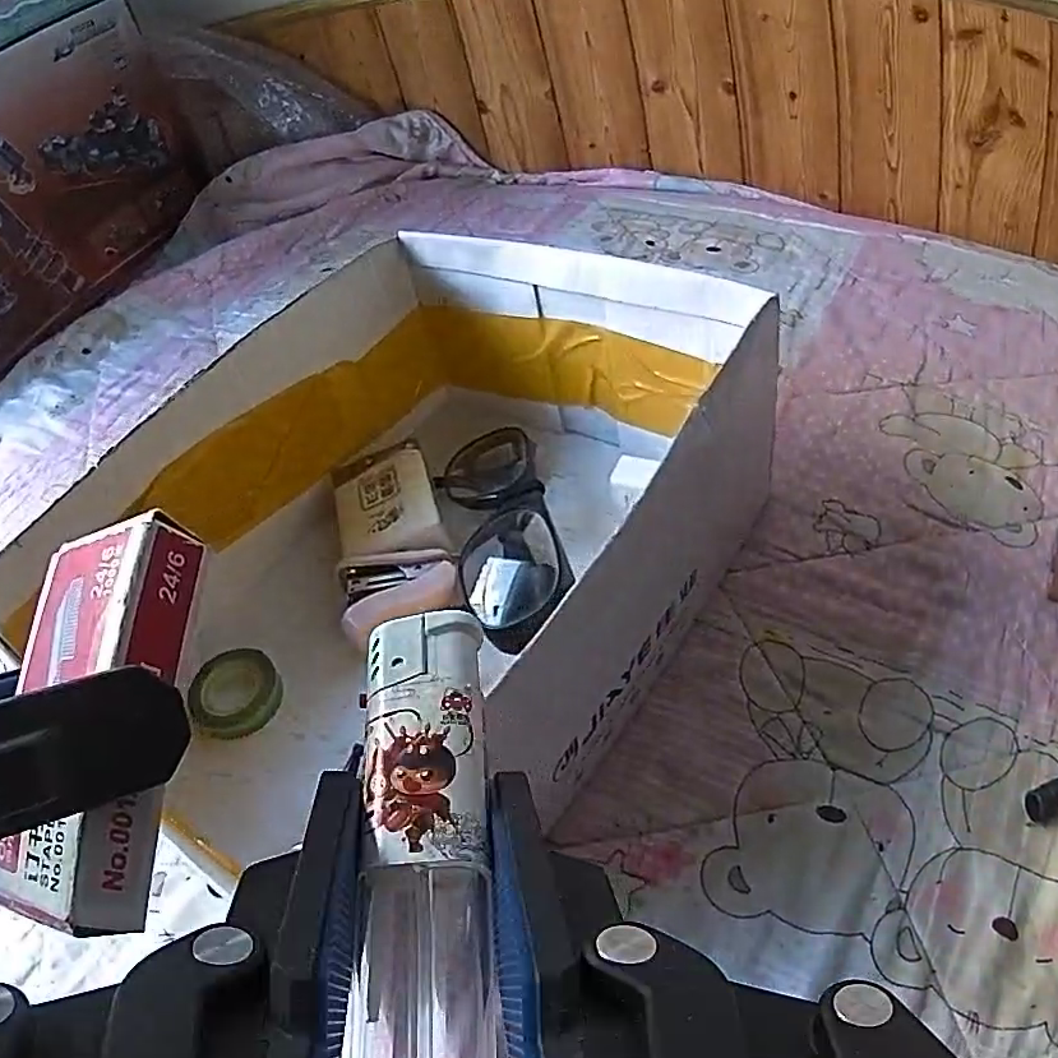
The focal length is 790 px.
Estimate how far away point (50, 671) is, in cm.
13.1
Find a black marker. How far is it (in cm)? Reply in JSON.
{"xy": [1047, 800], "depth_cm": 22.9}
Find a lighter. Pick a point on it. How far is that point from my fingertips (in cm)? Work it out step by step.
Where the fingertips would meet: at (425, 808), depth ≈ 12.9 cm
Lighter: at (423, 1025), depth ≈ 9.1 cm
Ahead = object depth − fingertip depth = 9.1 − 12.9 = -3.8 cm
Right of the fingertips ≈ -0.1 cm
Down from the fingertips ≈ 2.0 cm
Straight-line distance = √(ahead² + right² + down²) = √((-3.8)² + (-0.1)² + 2.0²) = 4.3 cm
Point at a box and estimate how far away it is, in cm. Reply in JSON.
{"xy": [118, 594], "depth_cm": 12.5}
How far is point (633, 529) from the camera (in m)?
0.24
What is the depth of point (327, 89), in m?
0.75
